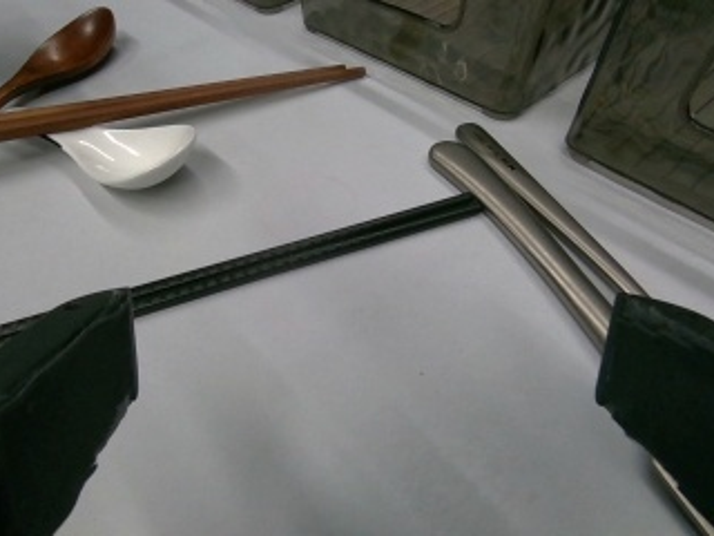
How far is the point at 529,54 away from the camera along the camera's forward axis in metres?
0.21

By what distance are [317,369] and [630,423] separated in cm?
8.8

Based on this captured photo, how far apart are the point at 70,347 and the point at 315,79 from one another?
218 millimetres

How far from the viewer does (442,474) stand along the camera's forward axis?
13.1cm

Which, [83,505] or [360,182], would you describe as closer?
[83,505]

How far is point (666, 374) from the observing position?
78 millimetres

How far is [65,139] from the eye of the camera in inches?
8.26

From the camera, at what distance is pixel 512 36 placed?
0.20 meters

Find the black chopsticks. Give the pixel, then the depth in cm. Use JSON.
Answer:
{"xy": [291, 262], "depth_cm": 17.6}

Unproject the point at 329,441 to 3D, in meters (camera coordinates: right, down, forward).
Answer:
(-0.008, 0.049, 0.137)

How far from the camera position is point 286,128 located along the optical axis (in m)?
0.23

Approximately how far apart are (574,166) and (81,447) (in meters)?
0.21

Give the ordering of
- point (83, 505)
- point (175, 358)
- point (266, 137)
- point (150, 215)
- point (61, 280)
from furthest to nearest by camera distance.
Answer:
point (266, 137), point (150, 215), point (61, 280), point (175, 358), point (83, 505)

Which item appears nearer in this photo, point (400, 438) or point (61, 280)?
point (400, 438)

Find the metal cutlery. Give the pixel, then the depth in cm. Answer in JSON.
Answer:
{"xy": [525, 224], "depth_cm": 18.3}

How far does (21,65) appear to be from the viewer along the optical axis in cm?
27.9

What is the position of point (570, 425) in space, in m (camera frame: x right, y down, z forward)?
(0.059, 0.044, 0.140)

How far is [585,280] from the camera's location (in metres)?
0.17

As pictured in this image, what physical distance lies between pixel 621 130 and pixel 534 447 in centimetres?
12.7
